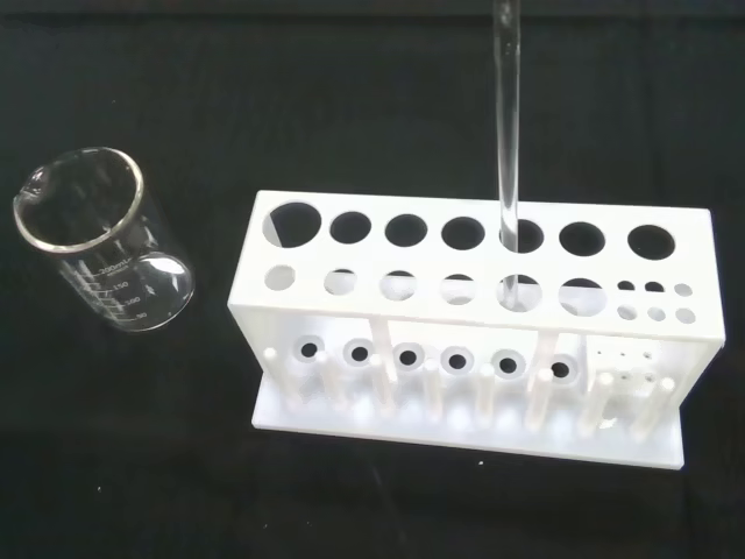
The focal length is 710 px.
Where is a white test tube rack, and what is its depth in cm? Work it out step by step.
Pixel: (384, 334)
Endpoints: (471, 448), (481, 201)
Apparent size = sqrt((481 - 471)^2 + (448 - 201)^2) = 247 px
Real size ≈ 13.2 cm
Distance from the camera = focal length * real size / apparent size = 710 * 13.2 / 247 = 37.9 cm
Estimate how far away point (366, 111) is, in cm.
52.4
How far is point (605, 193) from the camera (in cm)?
46.5
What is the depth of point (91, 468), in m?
0.400
